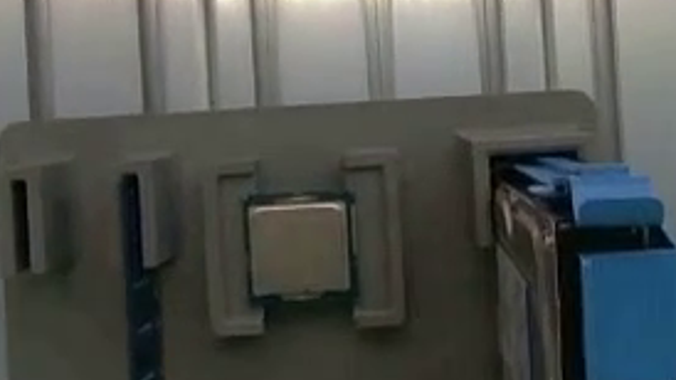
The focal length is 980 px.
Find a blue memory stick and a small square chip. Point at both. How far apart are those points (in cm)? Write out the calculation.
Blue memory stick: at (139, 331), depth ≈ 31.7 cm
Small square chip: at (299, 247), depth ≈ 32.5 cm
Offset in the image plane ≈ 5.7 cm
Depth offset = 32.5 − 31.7 = 0.8 cm
Straight-line distance = √(offset in the image plane² + depth offset²) = √(5.7² + 0.8²) = 5.8 cm
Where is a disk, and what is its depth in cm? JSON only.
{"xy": [588, 289], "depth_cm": 18.7}
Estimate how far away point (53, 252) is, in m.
0.319
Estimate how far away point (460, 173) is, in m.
0.338
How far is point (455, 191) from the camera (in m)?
0.338
